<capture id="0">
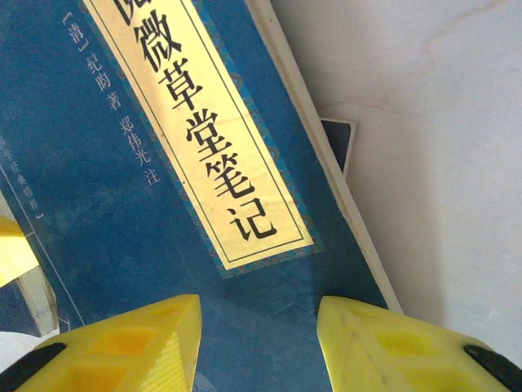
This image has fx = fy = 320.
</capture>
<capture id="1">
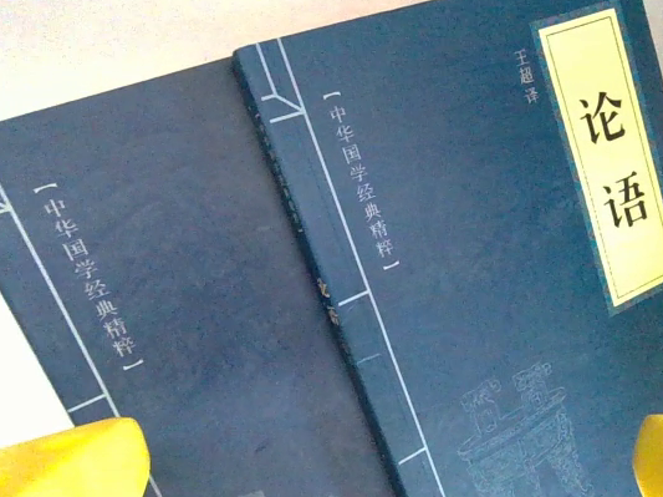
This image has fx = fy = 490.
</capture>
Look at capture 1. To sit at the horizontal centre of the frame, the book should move left.
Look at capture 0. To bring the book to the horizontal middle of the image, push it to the right.
